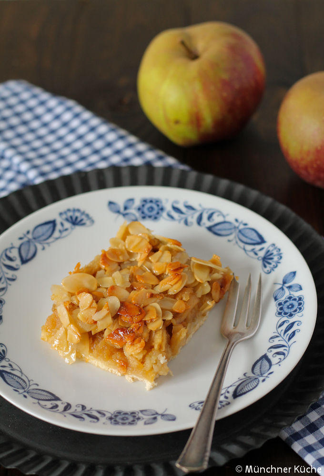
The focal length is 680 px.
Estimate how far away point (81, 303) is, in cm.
38.1
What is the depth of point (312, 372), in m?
0.370
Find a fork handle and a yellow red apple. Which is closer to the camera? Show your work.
Fork handle: at (206, 421), depth: about 32.9 cm
Yellow red apple: at (201, 82), depth: about 51.3 cm
Depths: 32.9 < 51.3
Closer to the camera: fork handle
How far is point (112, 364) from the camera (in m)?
0.369
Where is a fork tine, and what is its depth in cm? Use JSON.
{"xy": [257, 309], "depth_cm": 39.3}
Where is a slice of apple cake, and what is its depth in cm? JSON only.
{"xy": [134, 304], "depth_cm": 38.1}
